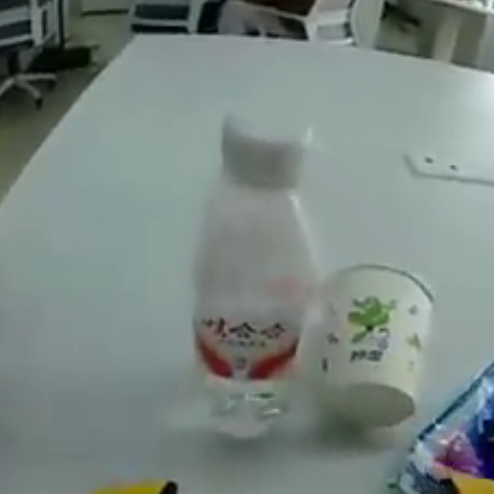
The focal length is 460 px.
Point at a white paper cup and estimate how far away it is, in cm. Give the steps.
Pixel: (375, 325)
Opposite edges: (363, 425), (382, 265)
Span in the image = √((382 - 363)² + (425 - 265)²) = 161 px
Real span ≈ 9.5 cm
Depth = focal length · real span / span in the image = 460 · 9.5 / 161 = 27.1 cm
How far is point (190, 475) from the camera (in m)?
0.226
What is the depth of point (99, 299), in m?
0.307
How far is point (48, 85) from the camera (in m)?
2.489
